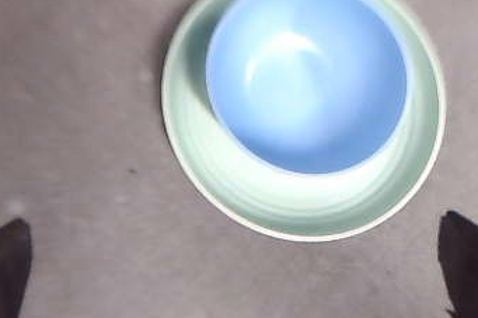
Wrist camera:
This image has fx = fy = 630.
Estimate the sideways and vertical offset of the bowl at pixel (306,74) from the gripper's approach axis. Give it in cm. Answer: Right 4.9cm / down 8.8cm
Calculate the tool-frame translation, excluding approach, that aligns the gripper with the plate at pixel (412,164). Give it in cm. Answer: Right 12.6cm / down 14.8cm
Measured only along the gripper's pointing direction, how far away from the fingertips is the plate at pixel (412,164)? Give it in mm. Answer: 306mm
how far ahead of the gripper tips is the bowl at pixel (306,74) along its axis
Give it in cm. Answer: 33.1cm
